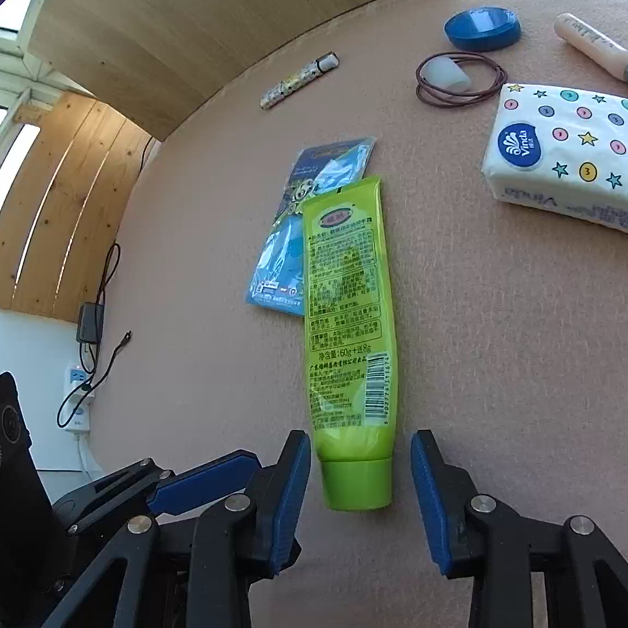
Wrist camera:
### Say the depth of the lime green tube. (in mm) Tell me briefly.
130 millimetres or so.

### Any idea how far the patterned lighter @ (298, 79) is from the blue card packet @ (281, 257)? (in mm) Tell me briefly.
Approximately 182 millimetres.

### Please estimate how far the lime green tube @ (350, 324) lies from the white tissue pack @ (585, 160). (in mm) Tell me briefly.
Around 107 millimetres.

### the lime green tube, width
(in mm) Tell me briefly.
37 millimetres or so.

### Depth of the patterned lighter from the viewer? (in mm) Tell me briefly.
212 millimetres.

